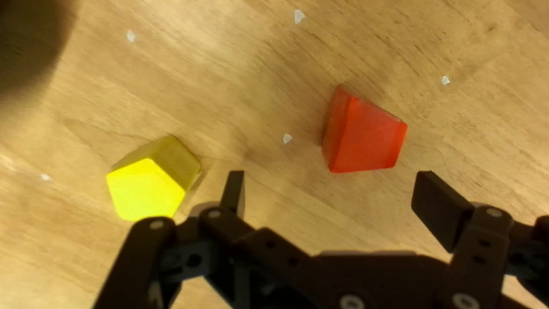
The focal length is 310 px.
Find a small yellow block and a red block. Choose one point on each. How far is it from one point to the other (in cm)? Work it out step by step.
Small yellow block: pixel (151, 178), depth ≈ 15.7 cm
Red block: pixel (365, 134), depth ≈ 15.3 cm
Difference in the image plane ≈ 10.8 cm
Depth difference = 15.7 − 15.3 = 0.4 cm
Straight-line distance = √(difference in the image plane² + depth difference²) = √(10.8² + 0.4²) = 10.8 cm
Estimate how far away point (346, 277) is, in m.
0.085
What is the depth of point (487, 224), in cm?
10.8
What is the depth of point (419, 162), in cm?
20.4
